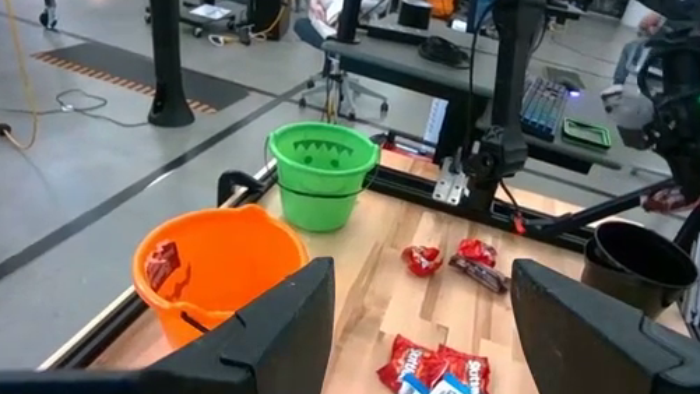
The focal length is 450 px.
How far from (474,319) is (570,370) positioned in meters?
0.582

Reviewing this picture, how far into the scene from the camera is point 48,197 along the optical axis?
2.087 m

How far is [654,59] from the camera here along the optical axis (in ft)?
1.731

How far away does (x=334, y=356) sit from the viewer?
0.545m

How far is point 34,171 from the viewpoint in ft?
7.353

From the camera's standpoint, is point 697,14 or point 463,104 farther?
point 463,104

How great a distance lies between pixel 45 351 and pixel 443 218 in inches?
53.07

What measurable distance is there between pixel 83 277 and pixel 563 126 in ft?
5.601

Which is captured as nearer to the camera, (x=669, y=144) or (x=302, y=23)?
(x=669, y=144)

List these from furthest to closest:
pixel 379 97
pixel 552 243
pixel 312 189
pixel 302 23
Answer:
pixel 379 97 → pixel 302 23 → pixel 552 243 → pixel 312 189

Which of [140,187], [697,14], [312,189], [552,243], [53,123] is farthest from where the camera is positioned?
[53,123]

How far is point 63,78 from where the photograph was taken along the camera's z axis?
3.113 m

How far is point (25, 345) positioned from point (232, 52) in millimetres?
3183

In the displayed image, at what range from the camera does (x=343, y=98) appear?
3.414 metres

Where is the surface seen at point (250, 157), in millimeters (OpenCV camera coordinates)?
(-563, -229, 2653)

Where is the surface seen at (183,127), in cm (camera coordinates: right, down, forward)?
(-99.9, -41.8, 281.8)

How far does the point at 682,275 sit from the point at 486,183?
1.084 feet

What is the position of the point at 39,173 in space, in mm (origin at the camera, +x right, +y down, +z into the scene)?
(-1452, -108, 2225)

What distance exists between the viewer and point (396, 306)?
0.627 metres

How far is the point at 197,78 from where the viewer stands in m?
3.498

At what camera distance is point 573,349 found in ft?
0.250

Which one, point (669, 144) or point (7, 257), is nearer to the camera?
point (669, 144)

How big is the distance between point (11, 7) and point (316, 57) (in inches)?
100.95
